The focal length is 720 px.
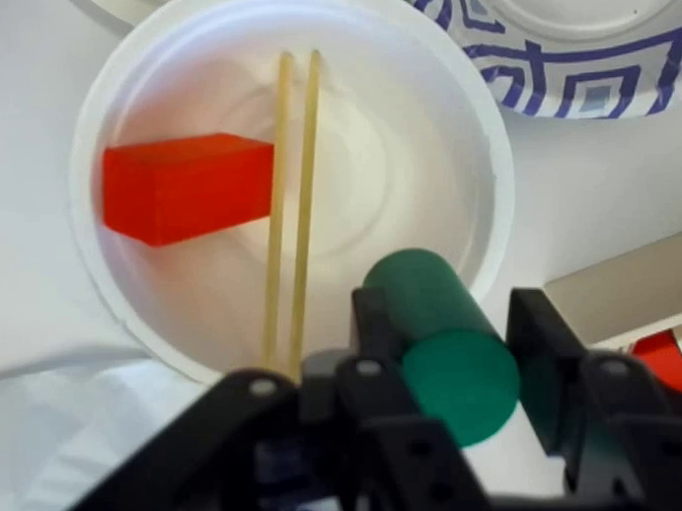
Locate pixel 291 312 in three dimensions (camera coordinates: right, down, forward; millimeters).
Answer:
(-19, 22, 283)

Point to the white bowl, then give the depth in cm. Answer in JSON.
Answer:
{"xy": [488, 238], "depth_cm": 25.9}

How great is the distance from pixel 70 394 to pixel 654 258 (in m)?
0.261

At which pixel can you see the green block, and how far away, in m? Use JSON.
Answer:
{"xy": [463, 387], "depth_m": 0.165}

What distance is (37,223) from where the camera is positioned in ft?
1.010

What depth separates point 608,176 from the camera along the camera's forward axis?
30.7cm

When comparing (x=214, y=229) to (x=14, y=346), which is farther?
(x=14, y=346)

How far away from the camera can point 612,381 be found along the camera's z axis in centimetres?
12.4

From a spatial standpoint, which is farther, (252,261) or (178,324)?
(252,261)

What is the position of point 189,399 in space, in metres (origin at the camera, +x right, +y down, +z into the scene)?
(-0.071, 0.067, 0.337)

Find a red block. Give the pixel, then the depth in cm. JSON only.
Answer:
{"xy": [190, 183], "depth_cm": 24.7}

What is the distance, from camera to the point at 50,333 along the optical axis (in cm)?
32.6

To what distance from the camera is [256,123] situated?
0.960 ft

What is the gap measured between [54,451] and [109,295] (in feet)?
0.362

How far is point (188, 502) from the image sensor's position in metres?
0.093

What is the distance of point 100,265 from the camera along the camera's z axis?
25.1cm

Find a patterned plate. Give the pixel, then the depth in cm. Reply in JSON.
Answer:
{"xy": [585, 91], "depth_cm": 26.8}

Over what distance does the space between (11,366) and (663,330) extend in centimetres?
27.9

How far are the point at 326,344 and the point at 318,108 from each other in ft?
0.312

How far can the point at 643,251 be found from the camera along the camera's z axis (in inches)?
12.34

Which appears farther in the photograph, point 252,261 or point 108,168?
point 252,261
